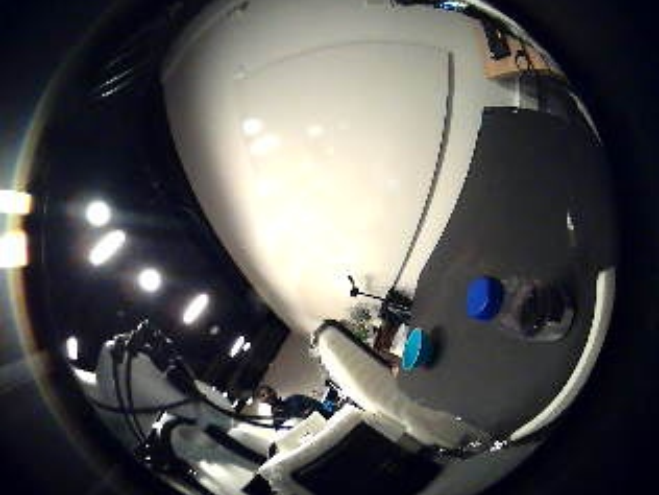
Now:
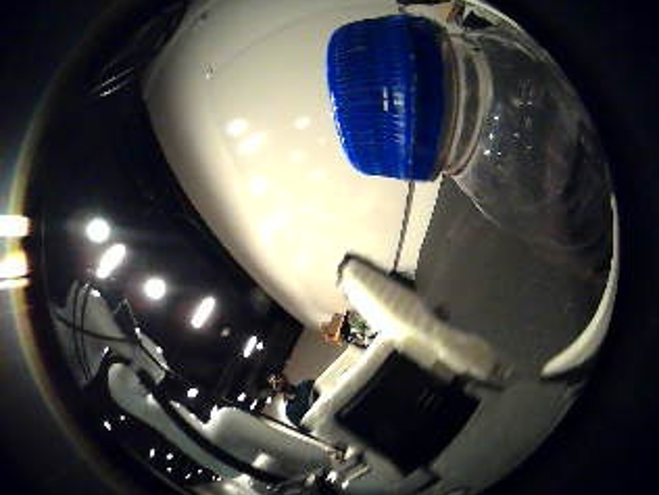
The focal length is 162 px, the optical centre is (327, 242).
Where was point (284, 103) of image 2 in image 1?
[318, 124]
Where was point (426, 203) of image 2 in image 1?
[432, 235]
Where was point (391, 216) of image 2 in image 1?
[399, 241]
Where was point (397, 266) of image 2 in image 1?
[396, 284]
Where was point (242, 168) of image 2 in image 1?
[261, 176]
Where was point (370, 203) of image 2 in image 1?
[382, 228]
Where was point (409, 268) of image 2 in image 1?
[409, 287]
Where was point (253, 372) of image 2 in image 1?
[237, 372]
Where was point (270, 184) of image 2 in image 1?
[287, 196]
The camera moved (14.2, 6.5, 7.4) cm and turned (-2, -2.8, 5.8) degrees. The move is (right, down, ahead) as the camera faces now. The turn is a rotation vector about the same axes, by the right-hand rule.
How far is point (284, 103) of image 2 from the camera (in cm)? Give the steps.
Match in image 1: (318, 124)
Lens distortion: too large to triangulate
Depth ≈ 64.3 cm
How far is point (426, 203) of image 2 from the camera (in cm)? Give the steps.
Match in image 1: (432, 235)
Lens distortion: too large to triangulate
Depth ≈ 76.4 cm
